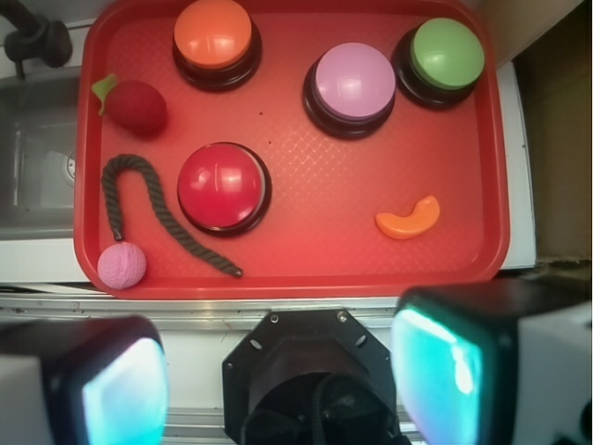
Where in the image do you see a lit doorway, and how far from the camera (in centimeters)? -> I'd need a view that shows the lit doorway, and this one doesn't.
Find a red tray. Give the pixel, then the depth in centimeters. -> 306,255, 29.0 cm
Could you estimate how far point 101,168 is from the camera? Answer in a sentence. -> Point 101,168 sits about 29.0 cm away.
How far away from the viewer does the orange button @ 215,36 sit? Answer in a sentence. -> It's roughly 26.6 cm from the lens.
